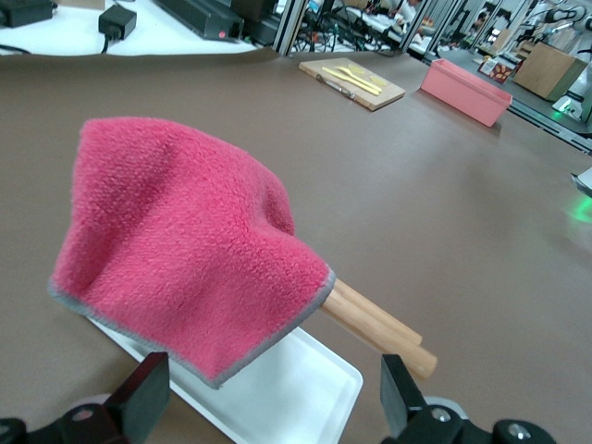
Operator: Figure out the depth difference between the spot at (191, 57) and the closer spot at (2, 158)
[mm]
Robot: 382
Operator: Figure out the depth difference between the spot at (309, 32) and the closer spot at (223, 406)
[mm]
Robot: 948
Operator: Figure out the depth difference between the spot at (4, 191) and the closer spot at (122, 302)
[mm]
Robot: 152
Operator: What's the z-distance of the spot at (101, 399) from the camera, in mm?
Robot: 220
